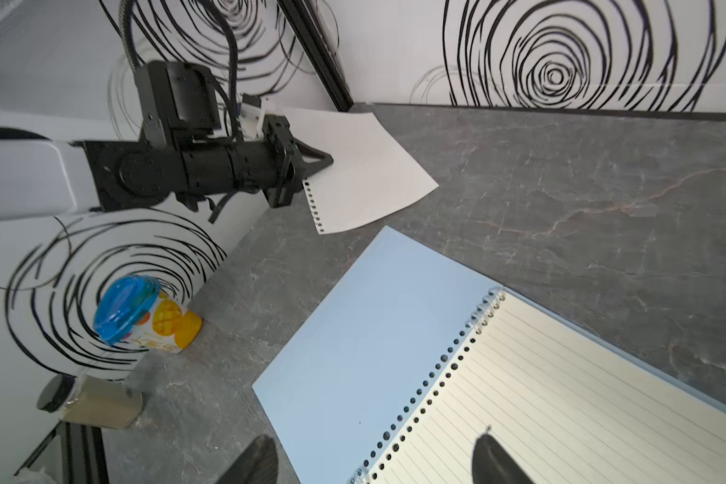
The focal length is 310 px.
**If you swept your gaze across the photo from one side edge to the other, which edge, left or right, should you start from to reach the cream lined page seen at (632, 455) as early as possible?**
right

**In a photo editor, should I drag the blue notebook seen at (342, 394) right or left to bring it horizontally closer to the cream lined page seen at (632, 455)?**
right

